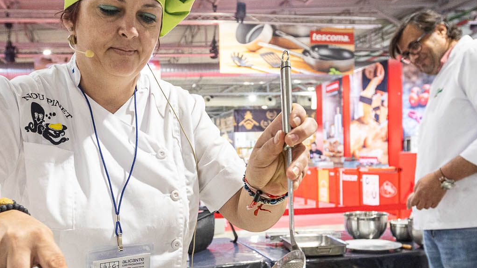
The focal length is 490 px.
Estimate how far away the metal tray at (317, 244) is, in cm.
279.1
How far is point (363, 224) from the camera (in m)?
3.221
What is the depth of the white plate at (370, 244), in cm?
296.7
